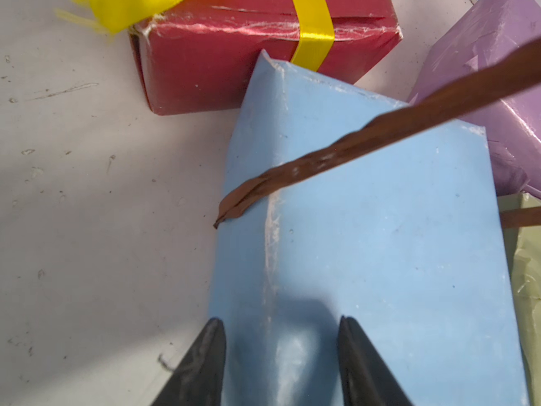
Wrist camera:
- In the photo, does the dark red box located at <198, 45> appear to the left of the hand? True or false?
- True.
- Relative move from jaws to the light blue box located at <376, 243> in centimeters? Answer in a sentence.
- The TCP reaches the light blue box located at <376, 243> after a tool-frame translation of 3.5 cm right, 1.7 cm up and 2.3 cm forward.
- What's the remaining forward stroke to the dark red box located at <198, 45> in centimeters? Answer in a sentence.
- The fingertips would draw level with the dark red box located at <198, 45> after a forward move of 6.0 cm.
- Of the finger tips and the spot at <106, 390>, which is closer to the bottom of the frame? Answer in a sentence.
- The spot at <106, 390> is closer to the bottom edge than the finger tips.
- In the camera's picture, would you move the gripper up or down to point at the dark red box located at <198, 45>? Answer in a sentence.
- For the jaws to point directly at the dark red box located at <198, 45>, the camera frame direction is up.
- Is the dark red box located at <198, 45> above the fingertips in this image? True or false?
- True.
